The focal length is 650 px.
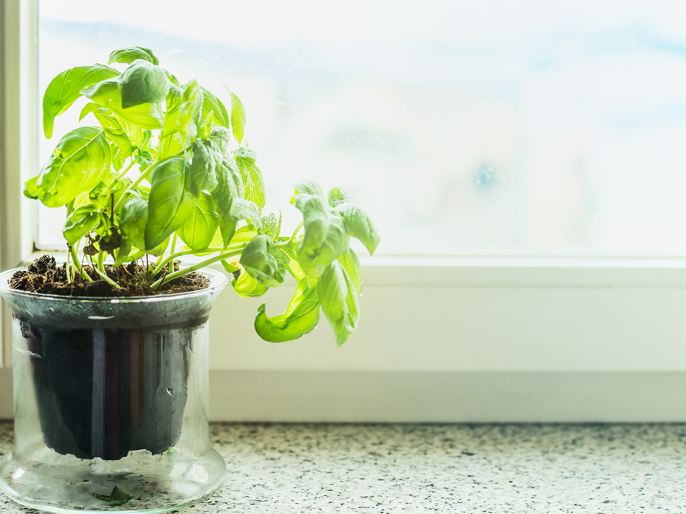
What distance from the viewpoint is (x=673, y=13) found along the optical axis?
808mm

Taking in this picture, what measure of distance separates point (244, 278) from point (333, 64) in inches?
13.1

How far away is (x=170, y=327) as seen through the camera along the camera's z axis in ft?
1.84

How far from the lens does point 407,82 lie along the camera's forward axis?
0.80 meters

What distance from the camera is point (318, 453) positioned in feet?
2.38

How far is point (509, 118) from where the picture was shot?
32.2 inches

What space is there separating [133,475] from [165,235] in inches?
10.2

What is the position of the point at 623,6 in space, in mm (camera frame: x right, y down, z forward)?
(348, -311, 805)

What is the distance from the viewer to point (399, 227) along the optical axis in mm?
822

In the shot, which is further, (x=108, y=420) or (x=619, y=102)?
(x=619, y=102)

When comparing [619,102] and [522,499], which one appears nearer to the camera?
[522,499]

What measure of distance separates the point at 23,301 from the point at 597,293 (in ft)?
2.03

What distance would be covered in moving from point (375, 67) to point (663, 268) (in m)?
0.42

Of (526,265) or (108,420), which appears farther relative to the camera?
(526,265)

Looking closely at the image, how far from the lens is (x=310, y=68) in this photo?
798mm

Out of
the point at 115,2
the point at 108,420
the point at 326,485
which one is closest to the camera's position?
the point at 108,420

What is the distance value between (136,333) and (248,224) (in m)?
0.13

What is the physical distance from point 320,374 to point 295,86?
36cm

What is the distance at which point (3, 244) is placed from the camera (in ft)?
2.39

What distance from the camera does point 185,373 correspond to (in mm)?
589

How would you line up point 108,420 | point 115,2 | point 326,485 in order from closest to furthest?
point 108,420
point 326,485
point 115,2

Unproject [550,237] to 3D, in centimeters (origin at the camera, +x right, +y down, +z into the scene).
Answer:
(27, -3, 83)

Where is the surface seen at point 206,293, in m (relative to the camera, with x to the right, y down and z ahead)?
(-0.12, 0.03, 0.57)
